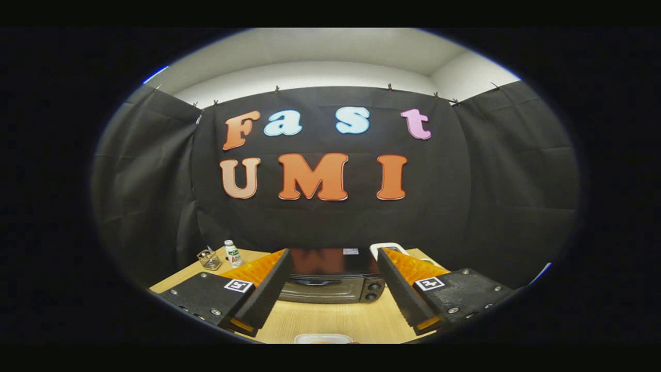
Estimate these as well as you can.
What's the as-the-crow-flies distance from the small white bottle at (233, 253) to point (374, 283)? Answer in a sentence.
The 3D distance between the small white bottle at (233, 253) and point (374, 283) comes to 559mm.
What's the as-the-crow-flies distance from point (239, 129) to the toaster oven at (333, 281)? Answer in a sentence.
The 3D distance between point (239, 129) and the toaster oven at (333, 281) comes to 1135mm.
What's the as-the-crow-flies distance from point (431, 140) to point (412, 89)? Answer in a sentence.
The 3D distance between point (431, 140) and point (412, 89) comes to 710mm.
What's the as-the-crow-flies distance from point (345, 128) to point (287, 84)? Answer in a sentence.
The 3D distance between point (345, 128) and point (287, 84) comes to 767mm.
